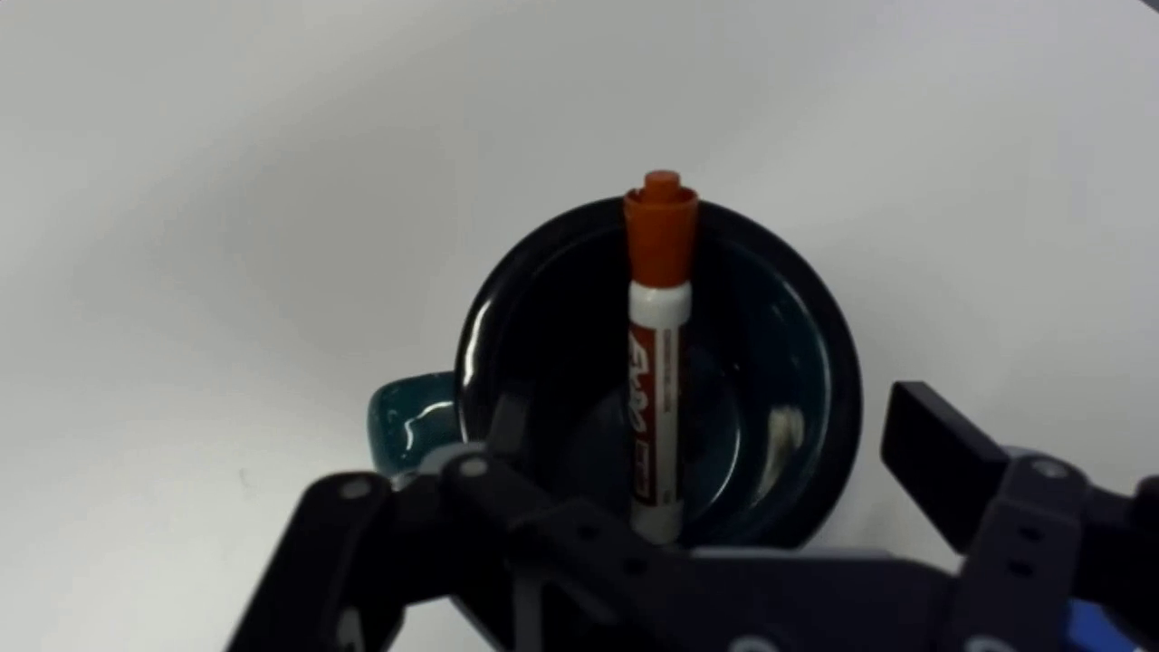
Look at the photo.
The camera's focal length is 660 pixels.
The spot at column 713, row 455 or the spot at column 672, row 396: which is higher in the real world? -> The spot at column 672, row 396.
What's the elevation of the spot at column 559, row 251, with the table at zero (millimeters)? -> 94 millimeters.
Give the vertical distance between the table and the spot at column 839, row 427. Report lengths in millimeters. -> 90 millimeters.
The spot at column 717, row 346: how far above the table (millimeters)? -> 60 millimeters.
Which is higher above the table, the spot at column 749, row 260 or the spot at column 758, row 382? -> The spot at column 749, row 260.
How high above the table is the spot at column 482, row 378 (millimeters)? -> 93 millimeters.
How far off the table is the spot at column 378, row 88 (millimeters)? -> 0 millimeters.
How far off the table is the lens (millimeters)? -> 255 millimeters.
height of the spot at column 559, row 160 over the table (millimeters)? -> 0 millimeters.
